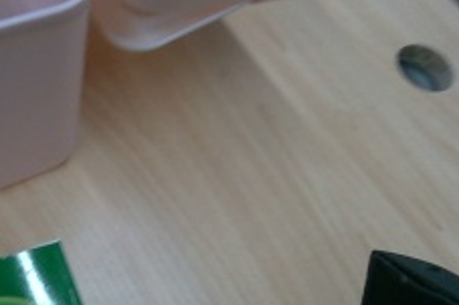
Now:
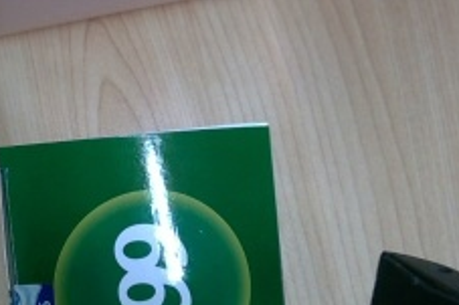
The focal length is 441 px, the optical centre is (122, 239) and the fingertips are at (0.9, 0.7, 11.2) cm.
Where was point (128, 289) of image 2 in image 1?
out of view
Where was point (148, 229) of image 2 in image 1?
out of view
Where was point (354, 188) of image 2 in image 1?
[181, 275]
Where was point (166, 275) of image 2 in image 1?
out of view
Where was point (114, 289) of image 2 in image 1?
out of view
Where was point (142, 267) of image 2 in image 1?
out of view
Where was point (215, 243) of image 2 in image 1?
out of view
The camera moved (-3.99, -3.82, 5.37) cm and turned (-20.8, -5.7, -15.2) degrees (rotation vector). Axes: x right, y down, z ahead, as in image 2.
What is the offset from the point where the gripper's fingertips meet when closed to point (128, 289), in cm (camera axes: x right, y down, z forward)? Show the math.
Match in image 1: out of view, so can't triangulate
Depth ≈ 11.9 cm
Right of the camera = (x − centre x) × depth / focal length = (128 − 122) × 11.9 / 441 = 0.2 cm
Down from the camera = (y − centre y) × depth / focal length = (289 − 239) × 11.9 / 441 = 1.3 cm
Offset = (right, down, depth) − fingertips = (0.2, 1.3, 11.9) − (0.9, 0.7, 11.2) = (-0.7, 0.6, 0.7) cm
Between the fingers? yes
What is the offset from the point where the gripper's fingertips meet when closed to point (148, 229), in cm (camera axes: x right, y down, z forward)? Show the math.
Match in image 1: out of view, so can't triangulate
Depth ≈ 11.9 cm
Right of the camera = (x − centre x) × depth / focal length = (148 − 122) × 11.9 / 441 = 0.7 cm
Down from the camera = (y − centre y) × depth / focal length = (229 − 239) × 11.9 / 441 = -0.3 cm
Offset = (right, down, depth) − fingertips = (0.7, -0.3, 11.9) − (0.9, 0.7, 11.2) = (-0.2, -1.0, 0.7) cm
Between the fingers? maybe
